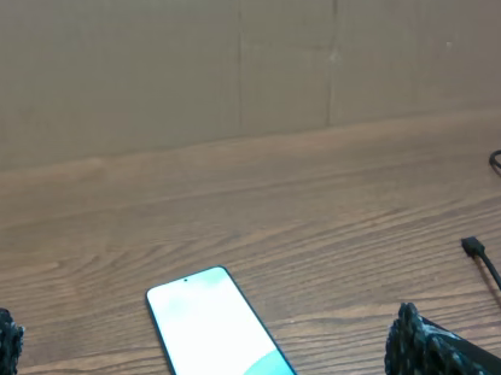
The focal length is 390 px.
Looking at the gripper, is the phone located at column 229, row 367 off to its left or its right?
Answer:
Right
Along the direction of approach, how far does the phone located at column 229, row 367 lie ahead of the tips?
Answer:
About 116mm
